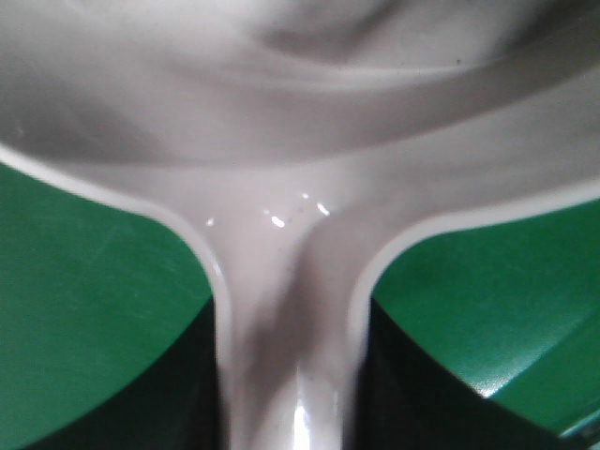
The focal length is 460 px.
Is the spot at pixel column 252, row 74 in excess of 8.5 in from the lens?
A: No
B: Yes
A
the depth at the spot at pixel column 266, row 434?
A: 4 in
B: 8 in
A
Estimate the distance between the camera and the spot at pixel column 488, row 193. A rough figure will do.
5 in
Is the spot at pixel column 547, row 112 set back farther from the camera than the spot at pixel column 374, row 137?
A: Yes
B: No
B
